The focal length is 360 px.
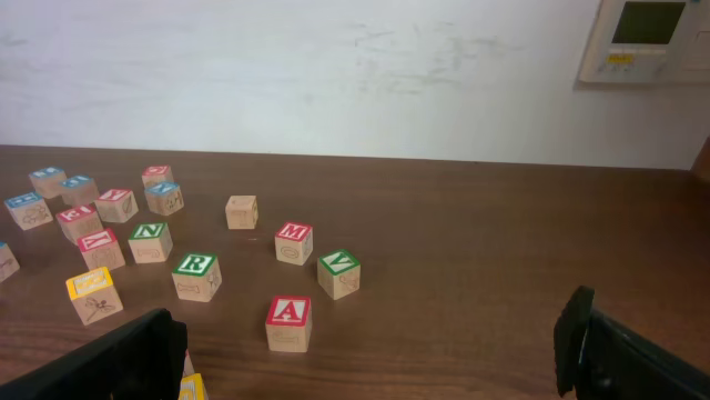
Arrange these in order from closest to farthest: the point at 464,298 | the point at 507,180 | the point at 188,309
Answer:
the point at 188,309 → the point at 464,298 → the point at 507,180

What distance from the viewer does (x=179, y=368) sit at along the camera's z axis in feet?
0.296

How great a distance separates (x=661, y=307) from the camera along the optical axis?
1.120 feet

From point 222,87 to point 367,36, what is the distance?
24.5 centimetres

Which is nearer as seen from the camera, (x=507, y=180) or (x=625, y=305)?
(x=625, y=305)

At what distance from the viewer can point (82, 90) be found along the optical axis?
1.939 ft

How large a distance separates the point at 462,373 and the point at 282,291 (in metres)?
0.173

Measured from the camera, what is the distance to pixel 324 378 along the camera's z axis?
26.7cm

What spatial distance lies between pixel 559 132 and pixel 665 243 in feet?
0.778

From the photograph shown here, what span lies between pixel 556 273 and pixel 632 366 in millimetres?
354

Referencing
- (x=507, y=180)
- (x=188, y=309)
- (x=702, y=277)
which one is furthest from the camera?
(x=507, y=180)

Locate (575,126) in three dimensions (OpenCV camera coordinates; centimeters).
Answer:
(37.0, -12.1, 59.2)

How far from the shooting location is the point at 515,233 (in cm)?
44.1

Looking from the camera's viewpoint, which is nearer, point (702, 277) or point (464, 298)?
point (464, 298)

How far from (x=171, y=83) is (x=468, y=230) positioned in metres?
0.510

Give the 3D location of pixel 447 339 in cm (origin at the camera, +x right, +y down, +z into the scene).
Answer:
(8.0, 11.7, 30.0)

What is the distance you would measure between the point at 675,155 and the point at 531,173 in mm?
260

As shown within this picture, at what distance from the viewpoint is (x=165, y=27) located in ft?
1.757

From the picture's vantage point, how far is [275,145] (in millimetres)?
631

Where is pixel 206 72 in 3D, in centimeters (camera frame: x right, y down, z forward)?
(-23.0, -20.0, 56.9)

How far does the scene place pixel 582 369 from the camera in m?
0.082

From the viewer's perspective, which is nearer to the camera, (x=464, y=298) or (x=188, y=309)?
(x=188, y=309)

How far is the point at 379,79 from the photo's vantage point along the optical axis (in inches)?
22.23
